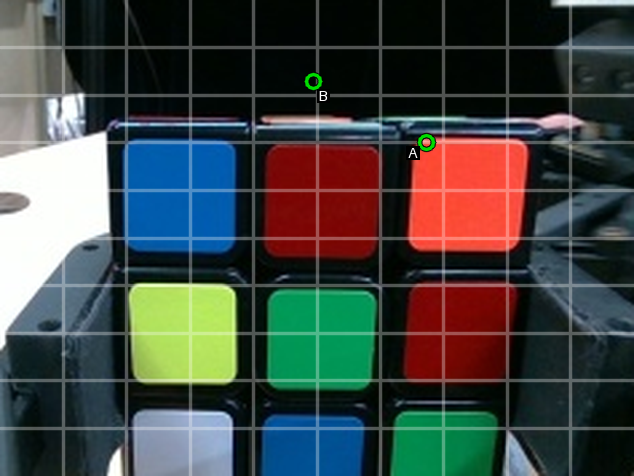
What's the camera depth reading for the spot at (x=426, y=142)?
approx. 86 mm
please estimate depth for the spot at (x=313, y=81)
approx. 1283 mm
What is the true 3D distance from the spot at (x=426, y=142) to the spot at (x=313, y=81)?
approx. 1241 mm
